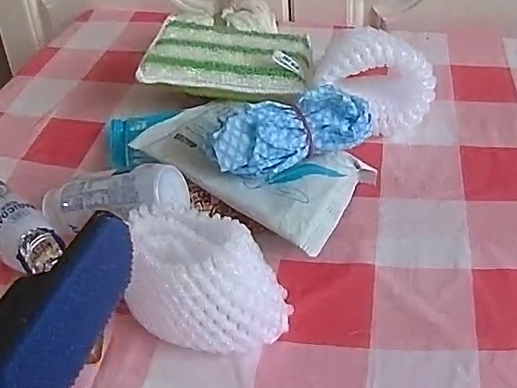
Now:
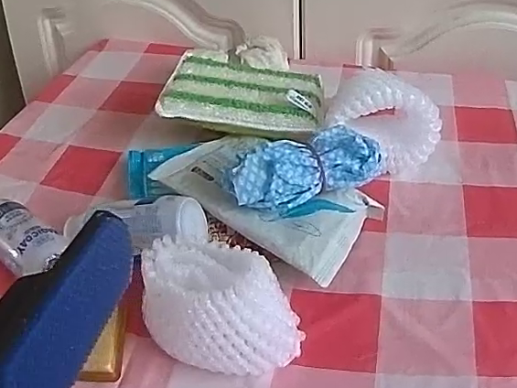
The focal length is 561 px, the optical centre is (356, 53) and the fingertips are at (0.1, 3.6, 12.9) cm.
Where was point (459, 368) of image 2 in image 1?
[459, 342]
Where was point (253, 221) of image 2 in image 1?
[236, 189]
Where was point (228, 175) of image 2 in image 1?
[210, 140]
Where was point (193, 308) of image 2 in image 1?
[170, 282]
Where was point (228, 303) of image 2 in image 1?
[206, 276]
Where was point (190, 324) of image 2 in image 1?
[168, 299]
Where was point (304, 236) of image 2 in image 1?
[291, 203]
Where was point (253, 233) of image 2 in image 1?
[238, 201]
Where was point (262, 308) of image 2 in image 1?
[244, 281]
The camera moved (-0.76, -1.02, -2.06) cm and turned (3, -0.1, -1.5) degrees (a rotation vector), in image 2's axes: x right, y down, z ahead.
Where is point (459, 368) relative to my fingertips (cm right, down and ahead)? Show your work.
In image 1: (459, 342)
Lens distortion: too large to triangulate
Estimated depth: about 27.7 cm
Right of the camera: about 5.8 cm
Down from the camera: about 17.7 cm
Offset = (right, down, depth) - fingertips = (5.8, 17.7, 27.7) - (0.1, 3.6, 12.9) = (5.7, 14.1, 14.8) cm
Would the fingertips close on that exact spot? no
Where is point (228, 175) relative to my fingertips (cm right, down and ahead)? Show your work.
In image 1: (210, 140)
Lens distortion: small
With the camera's turn undone = (210, 140) rotated by (-3, 0.1, 1.5) degrees = (207, 166)
Disparity in x = 207 - 228 = -21 px
Pixels from centre = 207 - 356 = -149 px
Depth = (focal length * move right - pixels from centre * move ahead) / disparity = (561 * (-0.76) - (-149) * (-2.06)) / (-21) = (-426.36 - 306.94) / (-21) = -733.3 / (-21) = 34.9 cm
Right of the camera: about -8.3 cm
Down from the camera: about 7.8 cm
Offset = (right, down, depth) - fingertips = (-8.3, 7.8, 34.9) - (0.1, 3.6, 12.9) = (-8.4, 4.2, 22.0) cm
Would the fingertips close on that exact spot? no
